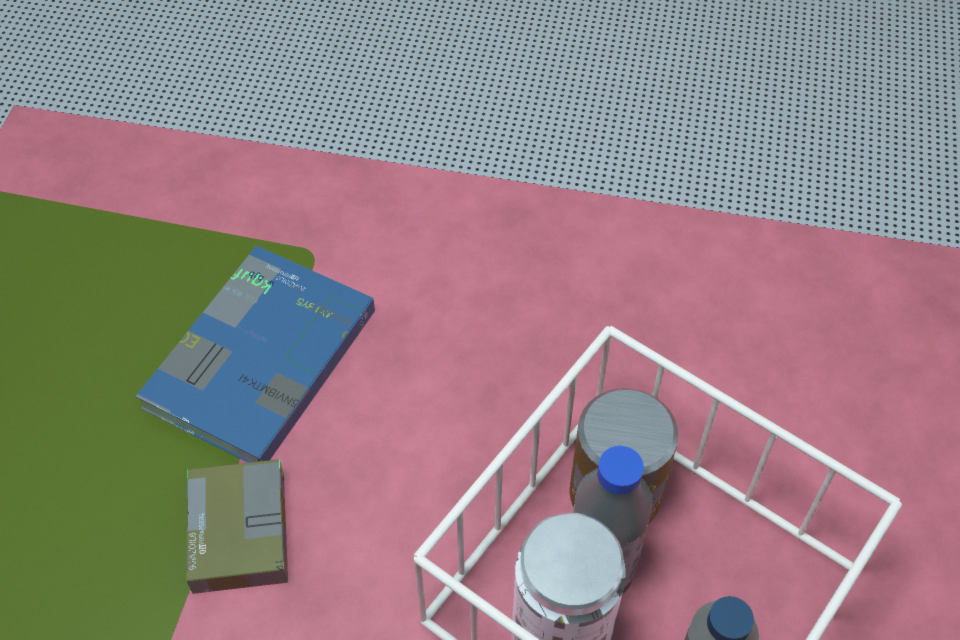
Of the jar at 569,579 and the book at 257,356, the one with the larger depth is the book.
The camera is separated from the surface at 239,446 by 100cm.
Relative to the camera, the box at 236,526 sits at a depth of 95cm.
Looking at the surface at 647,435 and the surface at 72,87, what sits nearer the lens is the surface at 647,435.
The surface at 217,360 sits 104cm from the camera.
